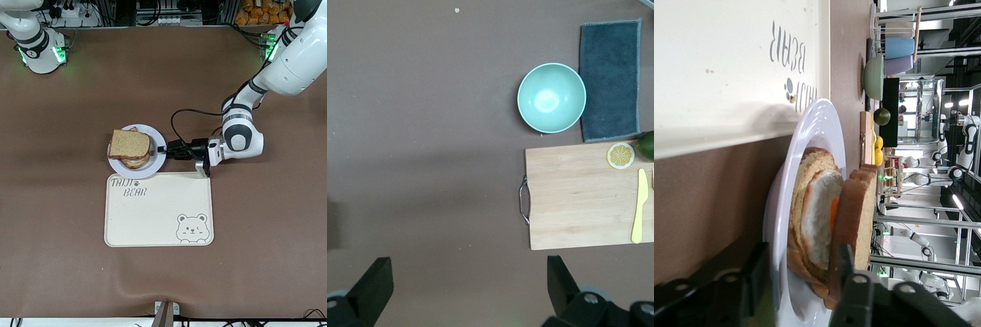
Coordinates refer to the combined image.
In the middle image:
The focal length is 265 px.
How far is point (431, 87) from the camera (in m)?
0.559
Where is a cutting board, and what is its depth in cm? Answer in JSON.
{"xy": [588, 197], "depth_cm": 58.9}
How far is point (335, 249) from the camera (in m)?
0.628
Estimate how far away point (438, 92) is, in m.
0.561
